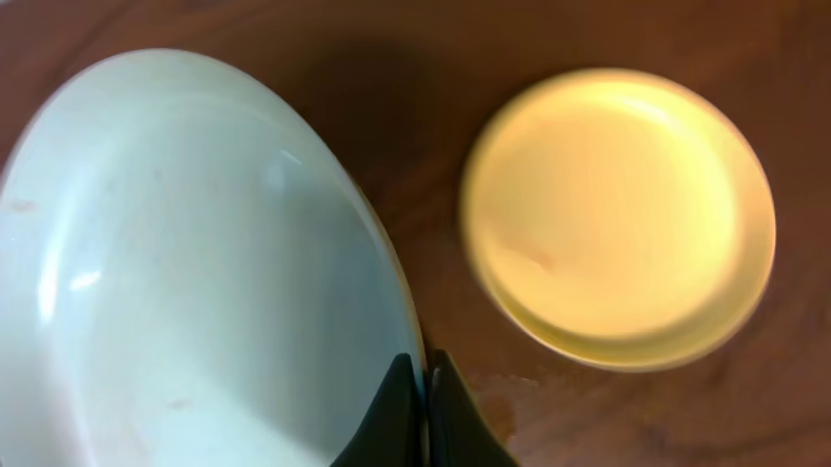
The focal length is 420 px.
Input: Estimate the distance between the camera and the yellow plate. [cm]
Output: The camera depth at the yellow plate is 28.0 centimeters.
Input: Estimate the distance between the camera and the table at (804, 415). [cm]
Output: The camera depth at the table is 24.7 centimeters.
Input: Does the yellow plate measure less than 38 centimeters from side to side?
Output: yes
